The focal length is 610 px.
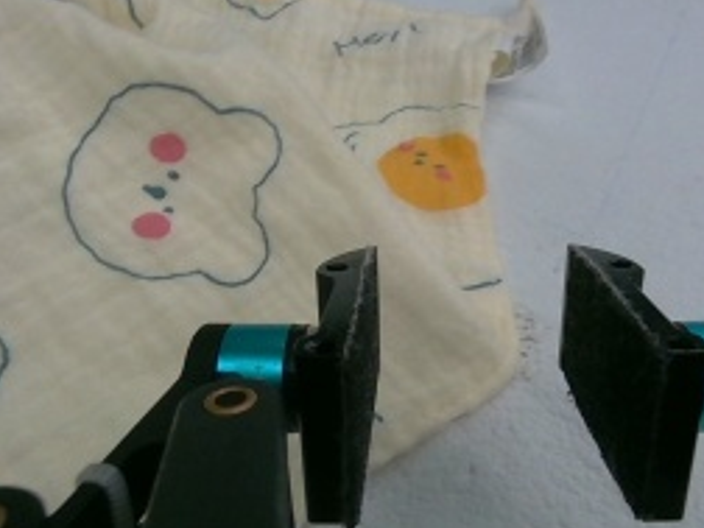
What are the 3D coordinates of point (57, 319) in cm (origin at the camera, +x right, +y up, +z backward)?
(-6.4, -1.2, -13.9)

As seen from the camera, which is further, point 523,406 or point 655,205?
point 655,205

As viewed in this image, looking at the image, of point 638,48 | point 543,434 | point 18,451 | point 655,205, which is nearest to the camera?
point 18,451

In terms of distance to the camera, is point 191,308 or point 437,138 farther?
point 437,138

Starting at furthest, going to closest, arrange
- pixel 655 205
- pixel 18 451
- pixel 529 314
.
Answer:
pixel 655 205 → pixel 529 314 → pixel 18 451

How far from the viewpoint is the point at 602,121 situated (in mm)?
205

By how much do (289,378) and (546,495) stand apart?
0.258ft

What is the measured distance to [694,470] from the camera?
119 millimetres

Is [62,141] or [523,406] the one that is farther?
[62,141]

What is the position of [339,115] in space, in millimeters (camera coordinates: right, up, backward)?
(-4, 49, -204)

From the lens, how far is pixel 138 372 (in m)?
0.128

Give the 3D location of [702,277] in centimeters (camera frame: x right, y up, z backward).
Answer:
(9.9, -0.4, -16.2)

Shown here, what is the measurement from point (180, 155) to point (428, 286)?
77 millimetres

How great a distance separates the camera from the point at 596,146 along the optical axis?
19.7 cm

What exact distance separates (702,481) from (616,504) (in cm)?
1.8

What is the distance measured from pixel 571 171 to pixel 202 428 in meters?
0.158

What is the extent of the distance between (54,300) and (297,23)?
140mm

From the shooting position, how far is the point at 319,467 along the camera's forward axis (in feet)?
0.248

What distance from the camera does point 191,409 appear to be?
0.069 m

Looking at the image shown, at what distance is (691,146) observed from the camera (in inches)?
7.72

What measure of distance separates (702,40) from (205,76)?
0.198 meters

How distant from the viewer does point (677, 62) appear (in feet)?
0.744

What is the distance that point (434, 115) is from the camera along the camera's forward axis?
0.201 meters
